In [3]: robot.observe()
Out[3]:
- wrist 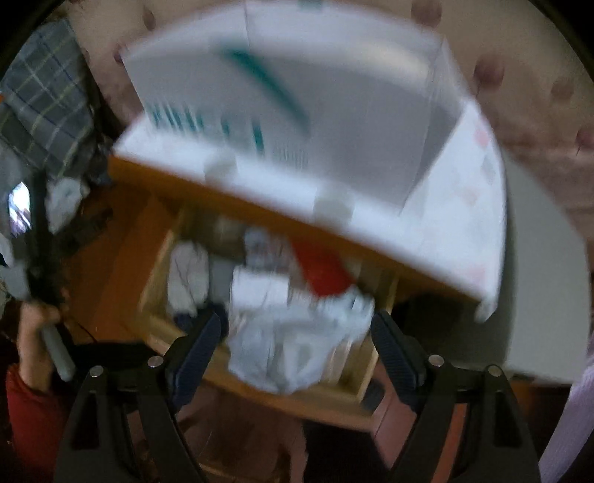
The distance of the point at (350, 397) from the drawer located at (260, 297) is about 20 centimetres.
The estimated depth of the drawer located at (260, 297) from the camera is 33 centimetres.
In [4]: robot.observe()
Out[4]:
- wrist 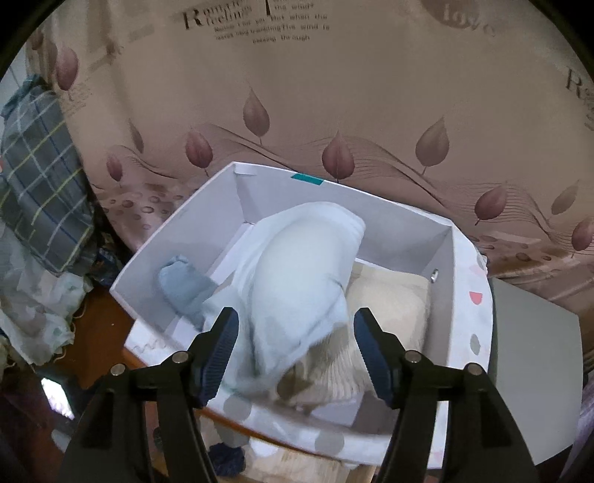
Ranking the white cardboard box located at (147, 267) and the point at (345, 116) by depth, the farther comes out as the point at (345, 116).
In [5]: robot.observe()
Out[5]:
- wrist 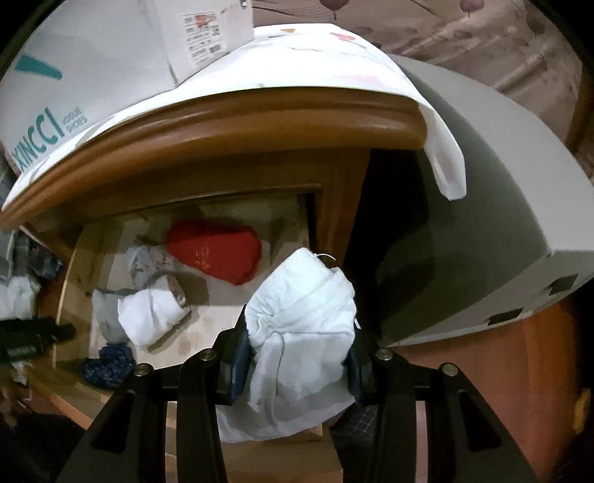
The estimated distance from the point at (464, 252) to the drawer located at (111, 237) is 50 centimetres.
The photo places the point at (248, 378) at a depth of 9 centimetres.
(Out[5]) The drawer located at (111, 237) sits 31 centimetres from the camera.
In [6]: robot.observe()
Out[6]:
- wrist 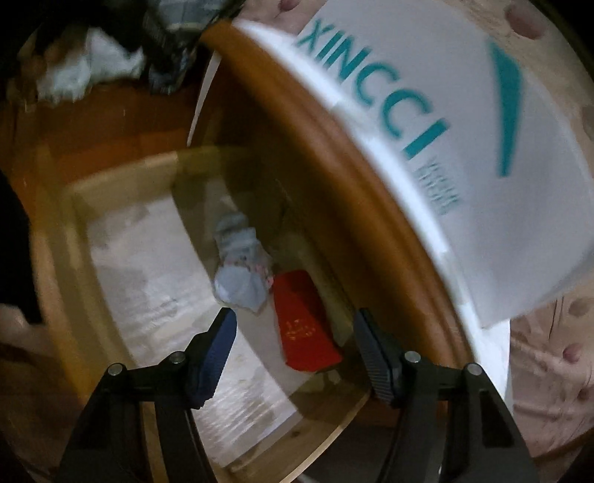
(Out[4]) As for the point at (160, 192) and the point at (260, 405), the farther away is the point at (160, 192).
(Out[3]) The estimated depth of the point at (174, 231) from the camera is 34 centimetres.
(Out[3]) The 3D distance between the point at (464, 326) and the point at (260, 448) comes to 64 centimetres.
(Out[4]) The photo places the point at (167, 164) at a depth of 44 centimetres.
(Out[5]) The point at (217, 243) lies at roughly 25 centimetres from the camera.
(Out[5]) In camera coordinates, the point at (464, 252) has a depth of 16 centimetres.
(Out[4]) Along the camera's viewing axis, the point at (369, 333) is 9 centimetres out.
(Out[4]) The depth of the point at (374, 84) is 24 centimetres.
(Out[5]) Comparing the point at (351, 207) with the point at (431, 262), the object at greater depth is the point at (431, 262).
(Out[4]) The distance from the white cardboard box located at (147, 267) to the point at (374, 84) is 36 centimetres.
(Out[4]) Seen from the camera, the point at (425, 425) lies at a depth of 4 centimetres.
